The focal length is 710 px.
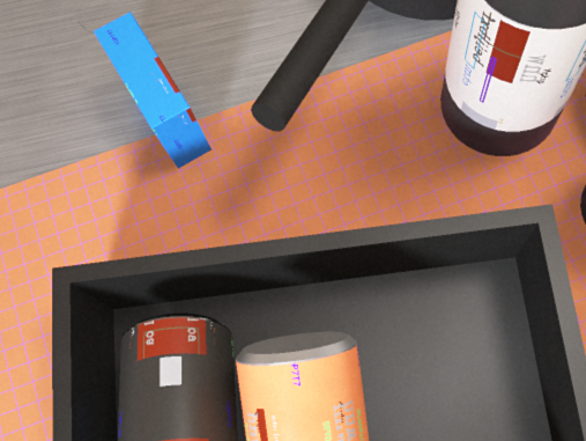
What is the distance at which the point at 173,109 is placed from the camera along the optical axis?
47.2 cm

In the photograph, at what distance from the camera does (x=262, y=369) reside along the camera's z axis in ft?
1.17

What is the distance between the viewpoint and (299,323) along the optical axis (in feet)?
1.57

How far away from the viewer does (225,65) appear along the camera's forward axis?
0.56 metres

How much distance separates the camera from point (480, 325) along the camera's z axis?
1.520 feet

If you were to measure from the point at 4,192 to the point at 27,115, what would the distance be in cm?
6.3

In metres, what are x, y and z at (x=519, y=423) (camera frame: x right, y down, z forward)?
(0.146, 0.131, 0.439)

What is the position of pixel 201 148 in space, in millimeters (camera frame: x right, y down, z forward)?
(-65, -51, 522)

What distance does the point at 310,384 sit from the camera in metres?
0.35

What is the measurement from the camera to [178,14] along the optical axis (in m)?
0.58

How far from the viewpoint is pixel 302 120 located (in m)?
0.53

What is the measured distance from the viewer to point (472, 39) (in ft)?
1.33

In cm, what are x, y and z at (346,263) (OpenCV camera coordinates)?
(3.4, 2.7, 44.8)

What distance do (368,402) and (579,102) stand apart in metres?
0.27
